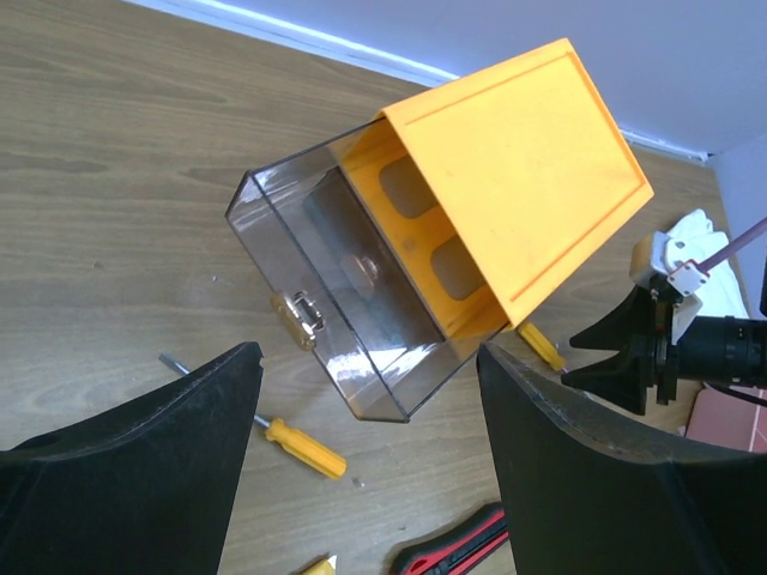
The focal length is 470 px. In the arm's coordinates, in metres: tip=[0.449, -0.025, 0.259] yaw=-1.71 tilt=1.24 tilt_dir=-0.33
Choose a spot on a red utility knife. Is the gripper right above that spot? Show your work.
Red utility knife: at (459, 550)
Going straight down, the gripper lands at: (224, 405)
Offset right in the picture ≈ 0.200 m
Offset up in the picture ≈ -0.114 m
Picture right, in the arm's axes = (cos(yaw), sin(yaw)) = (cos(-1.71), sin(-1.71)) = (-0.139, -0.990)
Picture up, in the arm's axes = (-sin(yaw), cos(yaw)) = (0.990, -0.139)
Move = offset right × picture right + offset up × picture up = 0.200 × (-0.139, -0.990) + (-0.114) × (0.990, -0.139) = (-0.141, -0.182) m
New position = tip + move = (0.449, -0.025) + (-0.141, -0.182) = (0.308, -0.207) m
Distance to move = √((-0.141)² + (-0.182)²) = 0.230 m
Lined up (within 0.02 m)? 0.230 ≥ 0.02, so no
